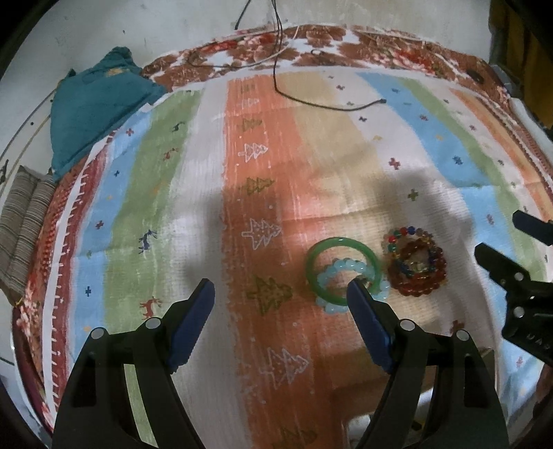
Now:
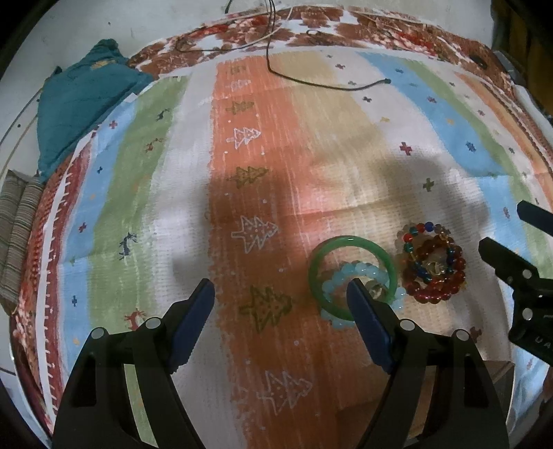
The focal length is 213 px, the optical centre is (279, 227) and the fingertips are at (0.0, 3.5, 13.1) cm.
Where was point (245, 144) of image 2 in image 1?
[254, 158]
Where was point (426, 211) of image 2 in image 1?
[410, 217]
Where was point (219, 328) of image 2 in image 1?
[229, 310]
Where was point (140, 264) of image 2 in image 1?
[159, 257]
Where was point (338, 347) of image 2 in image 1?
[330, 330]
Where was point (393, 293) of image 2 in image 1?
[378, 286]
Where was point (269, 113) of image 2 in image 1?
[275, 131]
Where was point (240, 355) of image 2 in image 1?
[245, 334]
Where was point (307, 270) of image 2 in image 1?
[305, 265]
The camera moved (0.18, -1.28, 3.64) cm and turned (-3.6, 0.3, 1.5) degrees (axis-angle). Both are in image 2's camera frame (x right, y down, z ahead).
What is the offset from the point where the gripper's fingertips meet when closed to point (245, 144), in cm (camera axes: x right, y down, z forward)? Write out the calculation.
Same point in image 1: (254, 158)
Lens distortion: small
Corrected for the turn = (254, 158) rotated by (3.6, -0.3, -1.5) degrees = (250, 144)
Parallax in x = 250 - 245 = 5 px, too small to triangulate
Estimated depth: about 23.4 cm
Right of the camera: about -4.0 cm
Down from the camera: about -9.8 cm
From the fingertips = (right, down, depth) - fingertips = (-4.0, -9.8, 23.4) - (0.0, 3.5, 13.1) = (-4.0, -13.3, 10.3) cm
Would the fingertips close on that exact spot? no
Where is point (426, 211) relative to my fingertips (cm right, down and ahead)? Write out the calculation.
Same point in image 1: (410, 217)
Lens distortion: too large to triangulate
Estimated depth: about 18.1 cm
Right of the camera: about 15.1 cm
Down from the camera: about -1.7 cm
From the fingertips = (right, down, depth) - fingertips = (15.1, -1.7, 18.1) - (0.0, 3.5, 13.1) = (15.1, -5.2, 5.0) cm
Would the fingertips close on that exact spot? no
